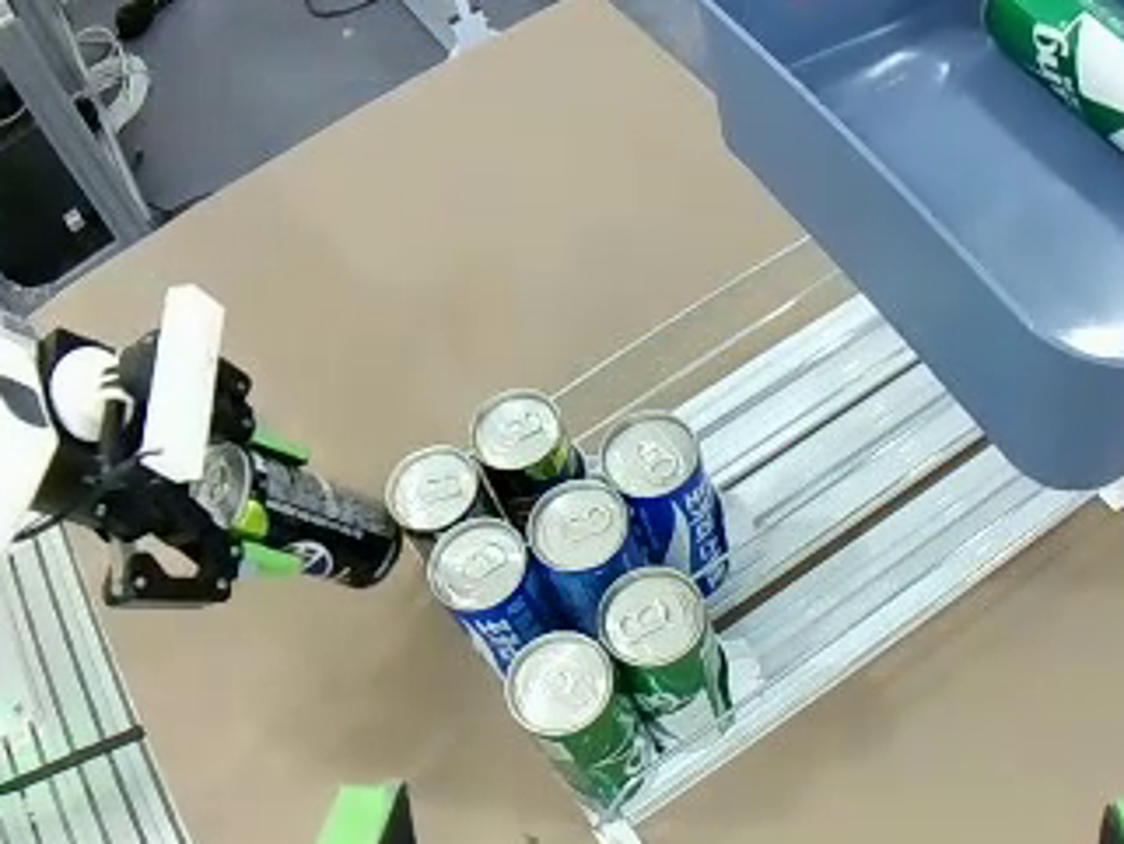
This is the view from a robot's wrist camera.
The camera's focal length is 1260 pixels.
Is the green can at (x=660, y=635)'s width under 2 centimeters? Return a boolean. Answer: False
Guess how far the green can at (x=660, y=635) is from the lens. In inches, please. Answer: 23.2
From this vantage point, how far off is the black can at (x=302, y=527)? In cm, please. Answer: 61.8
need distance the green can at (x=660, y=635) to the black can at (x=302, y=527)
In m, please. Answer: 0.194
